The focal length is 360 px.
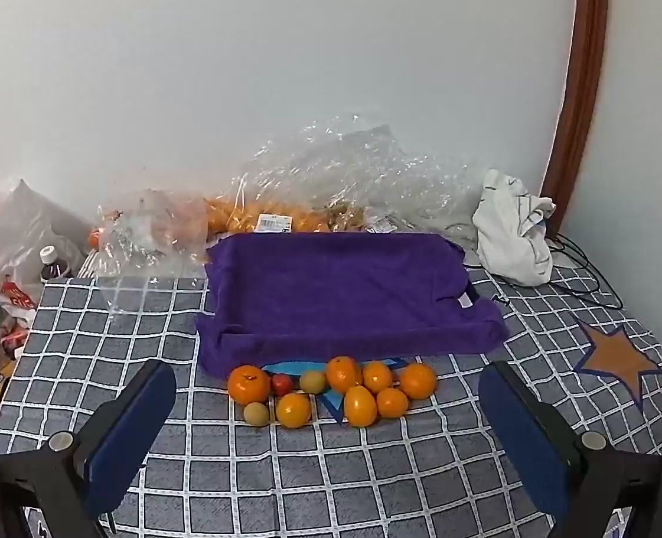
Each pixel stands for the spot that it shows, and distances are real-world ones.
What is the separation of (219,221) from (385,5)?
1.549 feet

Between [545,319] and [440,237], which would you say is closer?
[545,319]

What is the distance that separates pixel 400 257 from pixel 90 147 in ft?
1.931

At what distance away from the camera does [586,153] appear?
2.082 feet

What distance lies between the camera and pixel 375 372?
36.0 cm

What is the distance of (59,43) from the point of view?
0.408 metres

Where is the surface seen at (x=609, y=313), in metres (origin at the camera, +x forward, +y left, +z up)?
(0.488, -0.481, -0.080)

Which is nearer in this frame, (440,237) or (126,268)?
(126,268)

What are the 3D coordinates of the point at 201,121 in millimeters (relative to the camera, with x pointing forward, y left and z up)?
(560, 223, 253)

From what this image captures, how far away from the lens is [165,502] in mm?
241

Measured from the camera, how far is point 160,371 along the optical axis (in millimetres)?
93

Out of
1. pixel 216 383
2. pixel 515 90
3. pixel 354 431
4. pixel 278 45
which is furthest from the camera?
pixel 515 90

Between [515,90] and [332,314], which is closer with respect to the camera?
[332,314]

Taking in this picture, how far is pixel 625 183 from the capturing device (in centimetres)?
53.7

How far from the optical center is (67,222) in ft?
1.987

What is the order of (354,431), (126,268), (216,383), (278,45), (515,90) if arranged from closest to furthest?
(354,431)
(216,383)
(126,268)
(278,45)
(515,90)

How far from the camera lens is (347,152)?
2.021 feet

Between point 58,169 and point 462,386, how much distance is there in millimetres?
770

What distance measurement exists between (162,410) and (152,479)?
24.6 centimetres

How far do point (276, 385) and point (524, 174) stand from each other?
0.711m

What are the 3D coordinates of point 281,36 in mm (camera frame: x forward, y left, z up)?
(503, 80, 379)

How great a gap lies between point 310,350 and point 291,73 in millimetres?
447

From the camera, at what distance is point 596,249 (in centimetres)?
63.7
